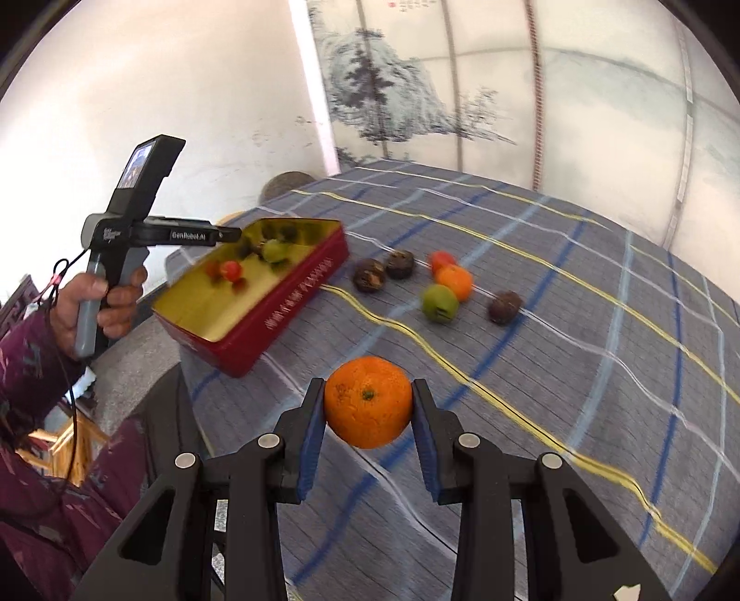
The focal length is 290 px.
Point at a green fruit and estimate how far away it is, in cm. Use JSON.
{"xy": [440, 303], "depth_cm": 25.5}
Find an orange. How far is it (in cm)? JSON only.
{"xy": [368, 405], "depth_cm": 10.6}
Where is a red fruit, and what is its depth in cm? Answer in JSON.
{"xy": [230, 270], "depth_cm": 36.9}
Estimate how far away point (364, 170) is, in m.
0.74
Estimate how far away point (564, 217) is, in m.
0.42
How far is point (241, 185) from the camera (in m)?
1.56
